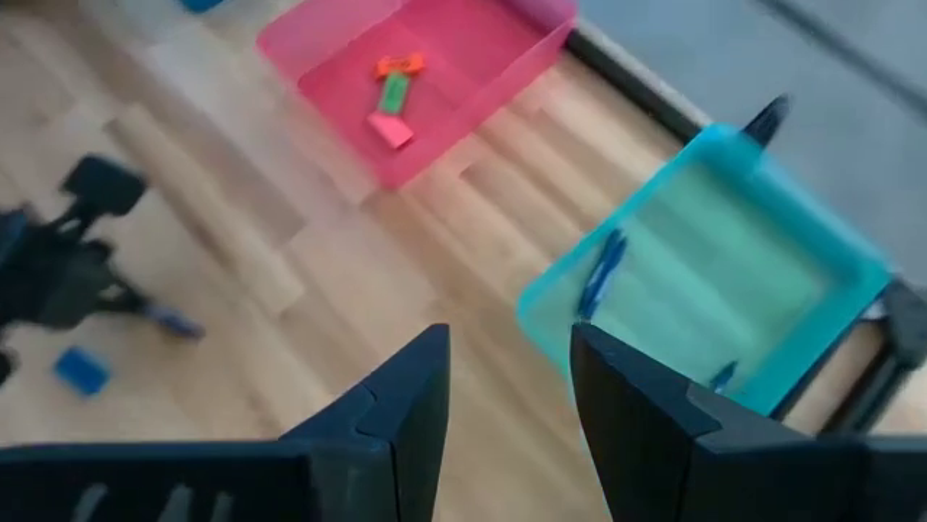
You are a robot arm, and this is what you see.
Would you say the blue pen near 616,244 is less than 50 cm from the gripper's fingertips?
yes
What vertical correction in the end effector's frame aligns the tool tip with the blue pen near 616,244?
8.3 cm down
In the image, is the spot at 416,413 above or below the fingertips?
below
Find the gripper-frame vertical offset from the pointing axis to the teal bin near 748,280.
11.3 cm down
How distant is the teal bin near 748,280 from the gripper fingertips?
40.9 cm
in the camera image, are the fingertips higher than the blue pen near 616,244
no
